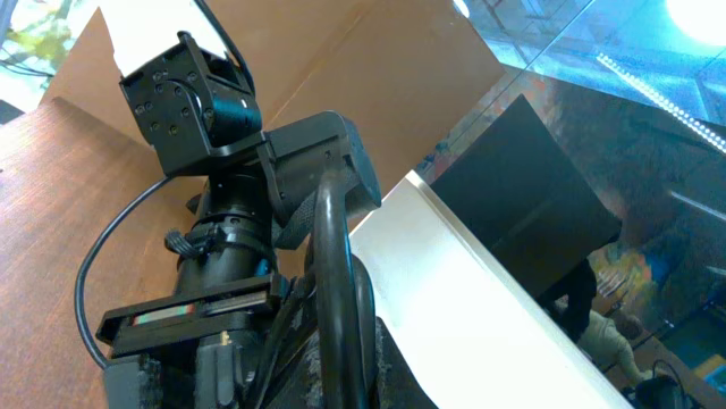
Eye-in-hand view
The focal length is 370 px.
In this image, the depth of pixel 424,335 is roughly 78.2 cm.
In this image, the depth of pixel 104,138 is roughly 81.3 cm.
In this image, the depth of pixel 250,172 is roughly 25.0 cm.
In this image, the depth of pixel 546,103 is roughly 298.8 cm.
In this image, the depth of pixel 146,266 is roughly 62.0 cm.
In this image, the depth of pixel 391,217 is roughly 107.7 cm.
